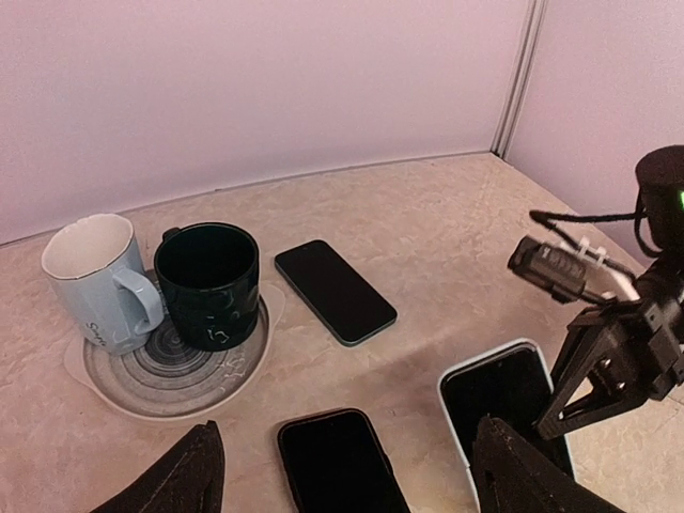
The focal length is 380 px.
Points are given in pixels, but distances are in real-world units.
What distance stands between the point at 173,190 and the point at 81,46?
26.7 centimetres

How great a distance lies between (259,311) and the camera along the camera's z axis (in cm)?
35.7

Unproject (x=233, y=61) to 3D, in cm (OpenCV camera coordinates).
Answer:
(-15.4, -27.4, 46.7)

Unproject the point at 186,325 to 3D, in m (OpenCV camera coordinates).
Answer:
(-0.132, 0.058, 0.297)

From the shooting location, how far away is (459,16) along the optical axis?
22.64 inches

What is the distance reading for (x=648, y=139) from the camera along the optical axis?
1.681 ft

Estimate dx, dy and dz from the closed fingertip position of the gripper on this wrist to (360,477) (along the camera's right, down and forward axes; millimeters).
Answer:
(12, 115, 157)

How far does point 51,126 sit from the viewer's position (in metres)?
0.385

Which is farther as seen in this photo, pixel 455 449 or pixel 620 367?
pixel 455 449

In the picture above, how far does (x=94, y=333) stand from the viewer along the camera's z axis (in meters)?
0.265

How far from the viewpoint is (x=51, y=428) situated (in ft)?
0.788

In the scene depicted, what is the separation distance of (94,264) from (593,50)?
2.864 feet

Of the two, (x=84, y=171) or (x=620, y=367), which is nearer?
(x=620, y=367)

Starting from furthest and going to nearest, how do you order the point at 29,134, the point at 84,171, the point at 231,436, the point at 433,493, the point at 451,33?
the point at 451,33 > the point at 84,171 > the point at 29,134 > the point at 231,436 > the point at 433,493

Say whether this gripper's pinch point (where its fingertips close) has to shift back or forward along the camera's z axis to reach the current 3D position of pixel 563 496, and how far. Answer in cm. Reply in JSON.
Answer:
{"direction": "back", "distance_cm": 4.2}

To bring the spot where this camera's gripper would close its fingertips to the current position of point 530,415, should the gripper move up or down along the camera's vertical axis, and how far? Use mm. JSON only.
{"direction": "down", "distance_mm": 47}

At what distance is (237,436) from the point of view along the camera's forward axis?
27.4cm

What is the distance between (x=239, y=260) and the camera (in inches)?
13.15

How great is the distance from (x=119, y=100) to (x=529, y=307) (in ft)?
1.961

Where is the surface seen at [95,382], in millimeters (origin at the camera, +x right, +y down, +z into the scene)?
(-215, 108, 267)

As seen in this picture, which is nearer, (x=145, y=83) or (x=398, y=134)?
(x=145, y=83)

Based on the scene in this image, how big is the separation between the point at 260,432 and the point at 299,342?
0.329 feet

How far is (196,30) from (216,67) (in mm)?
64

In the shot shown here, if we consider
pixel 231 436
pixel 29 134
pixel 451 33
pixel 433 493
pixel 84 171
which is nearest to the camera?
pixel 433 493

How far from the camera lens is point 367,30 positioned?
0.526 meters

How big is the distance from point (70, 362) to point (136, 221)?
25.6 centimetres

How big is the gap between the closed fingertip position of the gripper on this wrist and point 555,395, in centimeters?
16.9
